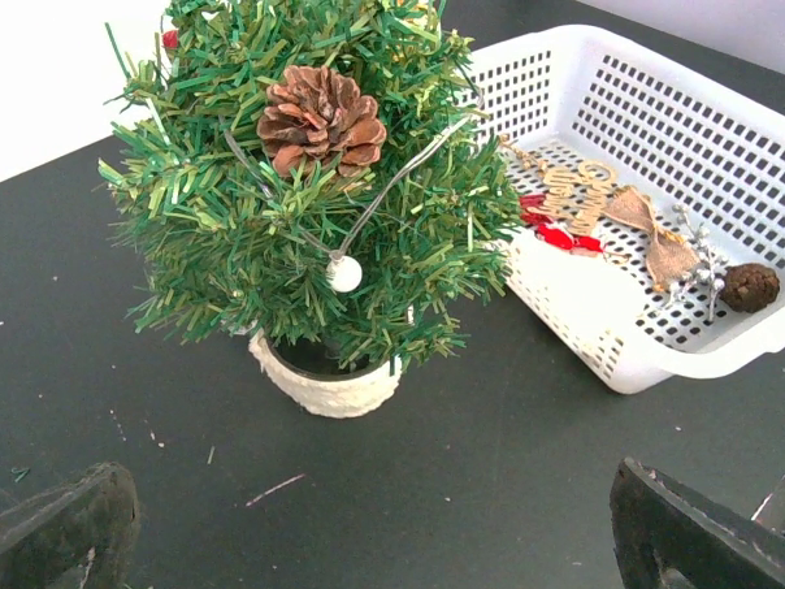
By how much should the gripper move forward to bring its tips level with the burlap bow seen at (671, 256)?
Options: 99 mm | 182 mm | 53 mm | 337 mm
337 mm

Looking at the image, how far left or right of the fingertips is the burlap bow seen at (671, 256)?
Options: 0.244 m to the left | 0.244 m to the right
0.244 m to the right

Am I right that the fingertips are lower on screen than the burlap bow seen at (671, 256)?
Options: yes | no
yes

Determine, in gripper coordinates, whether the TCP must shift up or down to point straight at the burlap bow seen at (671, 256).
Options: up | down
down

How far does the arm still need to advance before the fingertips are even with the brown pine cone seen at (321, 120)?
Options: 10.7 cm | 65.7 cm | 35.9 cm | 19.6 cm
10.7 cm

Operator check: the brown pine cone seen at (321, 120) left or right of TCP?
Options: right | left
left

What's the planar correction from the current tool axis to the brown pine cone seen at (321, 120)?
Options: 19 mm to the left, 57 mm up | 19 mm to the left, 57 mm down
19 mm to the left, 57 mm up

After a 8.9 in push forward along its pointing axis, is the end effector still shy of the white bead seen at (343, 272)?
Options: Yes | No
No

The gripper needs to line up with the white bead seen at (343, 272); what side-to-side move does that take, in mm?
15 mm to the left

